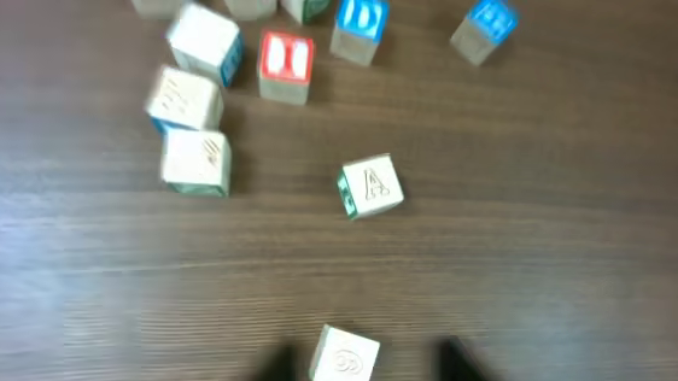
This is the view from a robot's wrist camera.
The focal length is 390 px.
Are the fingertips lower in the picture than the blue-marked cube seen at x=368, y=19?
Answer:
Yes.
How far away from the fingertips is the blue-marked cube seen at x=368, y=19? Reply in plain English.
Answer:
The blue-marked cube seen at x=368, y=19 lies roughly 22.7 cm from the fingertips.
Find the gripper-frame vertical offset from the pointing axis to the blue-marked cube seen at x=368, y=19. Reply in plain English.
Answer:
For the arm to point straight at the blue-marked cube seen at x=368, y=19, its up/down shift in gripper coordinates is 7.6 cm up.
